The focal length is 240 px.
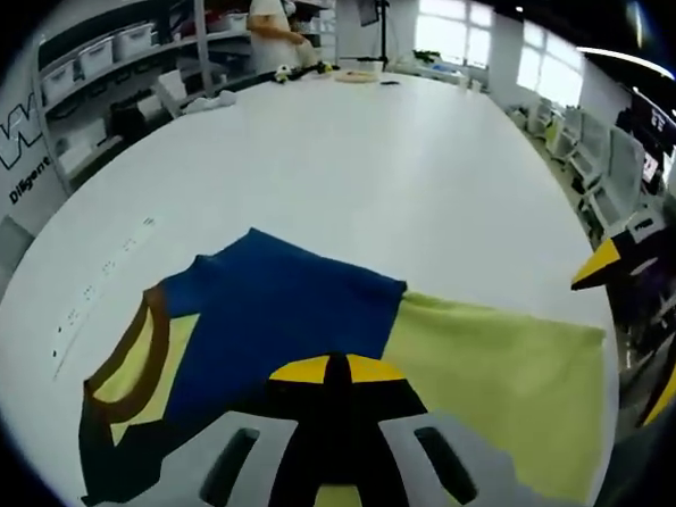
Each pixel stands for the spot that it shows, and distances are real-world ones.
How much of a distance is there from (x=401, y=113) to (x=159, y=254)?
1.877ft

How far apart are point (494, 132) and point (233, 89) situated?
8.413ft

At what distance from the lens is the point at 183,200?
0.270m

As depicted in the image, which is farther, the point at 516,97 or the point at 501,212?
the point at 516,97

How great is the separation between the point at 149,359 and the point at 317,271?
0.155m

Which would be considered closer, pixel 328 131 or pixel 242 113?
pixel 328 131

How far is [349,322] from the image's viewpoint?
0.158 metres

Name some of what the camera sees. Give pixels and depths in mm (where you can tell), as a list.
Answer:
- brown-trimmed neckline (124, 358)
- person (267, 24)
- white table (401, 159): 324 mm

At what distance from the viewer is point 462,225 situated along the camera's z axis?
0.749ft

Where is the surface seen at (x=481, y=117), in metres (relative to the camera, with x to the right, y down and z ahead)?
(0.448, -0.423, 0.569)

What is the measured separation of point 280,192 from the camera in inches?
10.56

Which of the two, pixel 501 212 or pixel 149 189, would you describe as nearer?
pixel 501 212

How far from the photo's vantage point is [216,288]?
175mm

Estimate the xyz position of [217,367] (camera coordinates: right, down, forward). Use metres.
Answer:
(-0.080, 0.076, 0.133)

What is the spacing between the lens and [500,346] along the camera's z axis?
141 millimetres

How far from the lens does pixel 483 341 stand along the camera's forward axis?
5.71 inches

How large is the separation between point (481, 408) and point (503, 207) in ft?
0.802

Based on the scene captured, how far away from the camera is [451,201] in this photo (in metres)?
0.256
